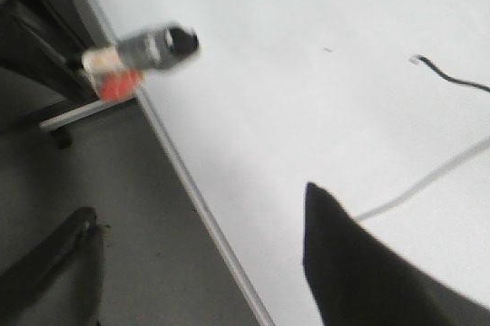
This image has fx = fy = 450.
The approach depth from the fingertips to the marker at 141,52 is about 9.7 centimetres.
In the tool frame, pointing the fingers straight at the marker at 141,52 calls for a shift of 2.8 centimetres left and 2.7 centimetres up.
